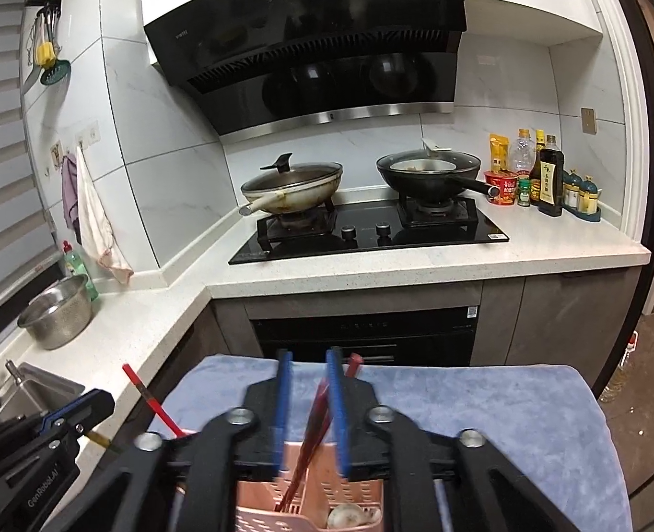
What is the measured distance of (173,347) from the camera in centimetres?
55.2

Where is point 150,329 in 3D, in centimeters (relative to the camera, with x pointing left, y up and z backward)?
(38.4, -13.4, -55.5)

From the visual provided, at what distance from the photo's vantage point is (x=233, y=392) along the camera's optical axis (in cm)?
44.3

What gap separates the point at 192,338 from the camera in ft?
2.08

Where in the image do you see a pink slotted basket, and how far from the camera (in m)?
(306, 530), 0.158 m

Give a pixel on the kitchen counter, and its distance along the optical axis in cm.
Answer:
[401,259], 66.2 cm

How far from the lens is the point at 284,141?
1088 mm

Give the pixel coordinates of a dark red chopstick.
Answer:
(312, 423)

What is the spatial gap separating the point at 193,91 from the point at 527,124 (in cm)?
126.7

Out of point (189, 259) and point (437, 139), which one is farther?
point (437, 139)

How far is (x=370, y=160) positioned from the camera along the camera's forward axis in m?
1.08

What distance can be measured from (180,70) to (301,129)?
0.52 metres

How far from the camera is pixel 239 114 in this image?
95.3cm

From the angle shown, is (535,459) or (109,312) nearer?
(535,459)

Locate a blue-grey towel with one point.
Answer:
(474,423)

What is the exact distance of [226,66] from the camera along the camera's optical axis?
0.72 m

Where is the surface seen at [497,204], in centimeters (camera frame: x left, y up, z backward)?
(-61.3, 22.8, -92.7)

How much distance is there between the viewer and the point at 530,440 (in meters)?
0.26

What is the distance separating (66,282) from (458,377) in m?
1.04

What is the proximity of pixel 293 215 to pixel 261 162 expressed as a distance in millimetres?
373

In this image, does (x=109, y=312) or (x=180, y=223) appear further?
(x=180, y=223)
